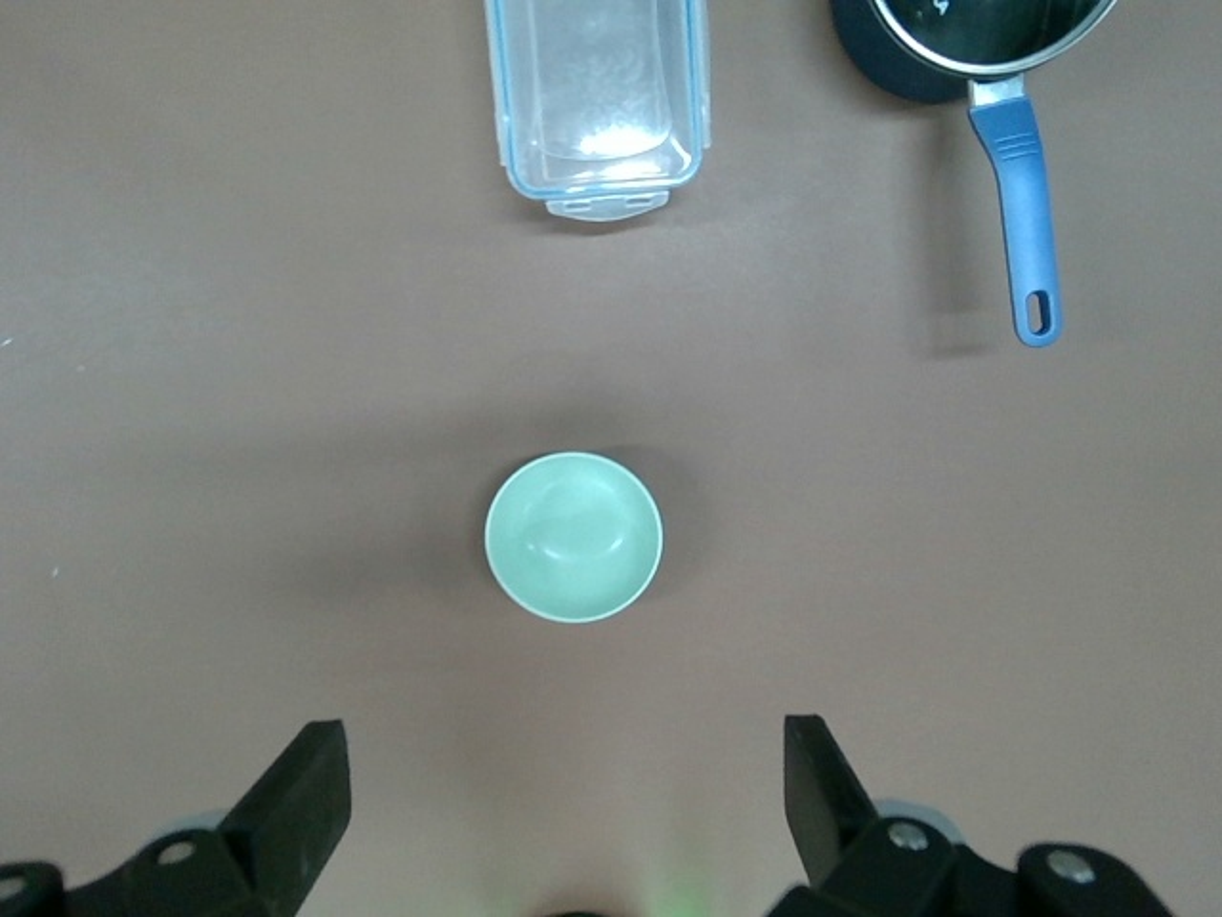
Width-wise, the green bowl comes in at 136mm.
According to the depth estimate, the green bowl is 606mm from the camera.
